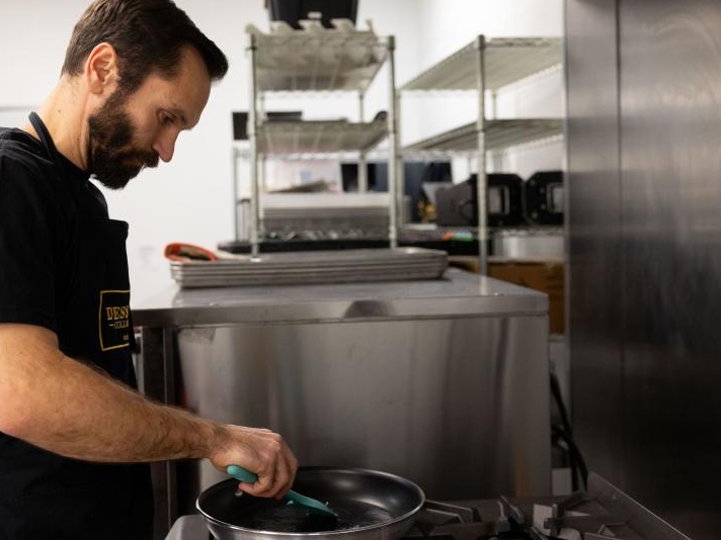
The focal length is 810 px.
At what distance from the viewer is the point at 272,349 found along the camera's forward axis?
4.39 ft

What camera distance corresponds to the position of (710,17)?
1.15 meters

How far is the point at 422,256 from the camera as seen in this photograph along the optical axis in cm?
173

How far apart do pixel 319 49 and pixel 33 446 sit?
78.0 inches

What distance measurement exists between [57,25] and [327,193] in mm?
3060

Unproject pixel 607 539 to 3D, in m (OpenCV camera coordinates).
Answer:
(0.28, 0.31, 0.92)

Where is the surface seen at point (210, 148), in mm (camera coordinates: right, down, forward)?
(-978, -794, 5235)

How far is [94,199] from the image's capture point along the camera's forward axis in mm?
1056

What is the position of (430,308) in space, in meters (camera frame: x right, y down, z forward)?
(0.12, 0.07, 1.36)

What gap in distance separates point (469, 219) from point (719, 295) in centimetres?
140

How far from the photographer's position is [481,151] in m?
2.35

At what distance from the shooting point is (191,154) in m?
5.20

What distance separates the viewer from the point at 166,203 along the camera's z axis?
5.21 m

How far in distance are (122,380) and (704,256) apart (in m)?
0.84

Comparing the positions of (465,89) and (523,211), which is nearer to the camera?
(523,211)

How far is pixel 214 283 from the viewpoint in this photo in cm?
165

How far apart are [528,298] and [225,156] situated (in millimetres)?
4098

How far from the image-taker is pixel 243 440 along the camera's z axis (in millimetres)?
948

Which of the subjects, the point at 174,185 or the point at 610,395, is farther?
the point at 174,185

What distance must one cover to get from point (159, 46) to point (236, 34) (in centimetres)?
450

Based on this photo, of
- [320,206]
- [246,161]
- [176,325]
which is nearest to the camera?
[176,325]

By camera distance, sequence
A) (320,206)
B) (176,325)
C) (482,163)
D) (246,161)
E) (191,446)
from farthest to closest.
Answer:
1. (246,161)
2. (320,206)
3. (482,163)
4. (176,325)
5. (191,446)

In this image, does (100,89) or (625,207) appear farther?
(625,207)
